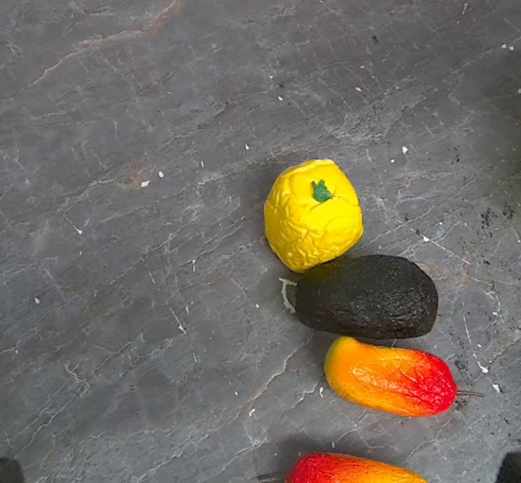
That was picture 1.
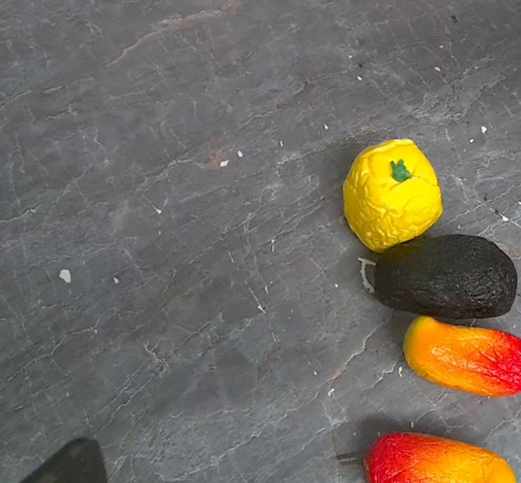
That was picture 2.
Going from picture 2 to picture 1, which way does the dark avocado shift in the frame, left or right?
left

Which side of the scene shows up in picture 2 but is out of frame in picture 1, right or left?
left

